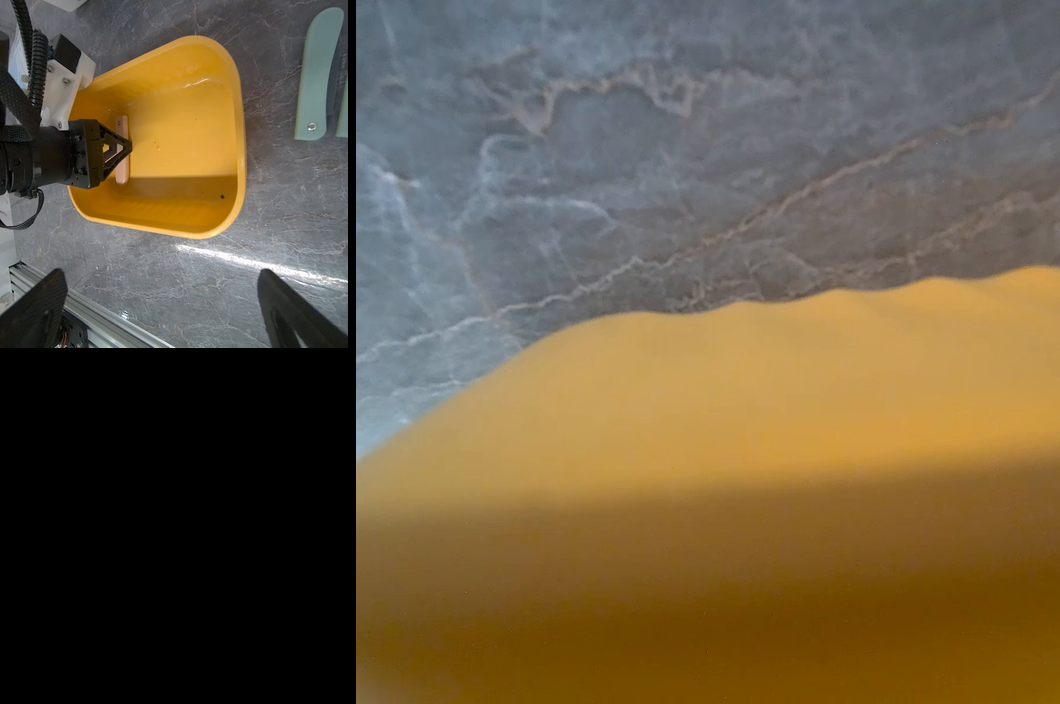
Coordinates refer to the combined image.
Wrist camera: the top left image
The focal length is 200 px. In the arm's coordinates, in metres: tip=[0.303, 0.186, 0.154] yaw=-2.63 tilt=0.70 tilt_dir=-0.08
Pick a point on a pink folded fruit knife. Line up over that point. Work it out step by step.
Pink folded fruit knife: pixel (122, 175)
Where the gripper would land: (217, 227)
Error right in the picture ≈ -0.166 m
Error up in the picture ≈ 0.023 m
Picture right, in the arm's axes = (cos(yaw), sin(yaw)) = (cos(-2.63), sin(-2.63)) = (-0.872, -0.490)
Picture up, in the arm's axes = (-sin(yaw), cos(yaw)) = (0.490, -0.872)
Move = error right × picture right + error up × picture up = -0.166 × (-0.872, -0.490) + 0.023 × (0.490, -0.872) = (0.156, 0.061) m
Goal = tip + move = (0.303, 0.186) + (0.156, 0.061) = (0.459, 0.247) m
Length of the move = √(0.156² + 0.061²) = 0.168 m
Lined up before moving (within 0.02 m)? 0.168 ≥ 0.02, so no
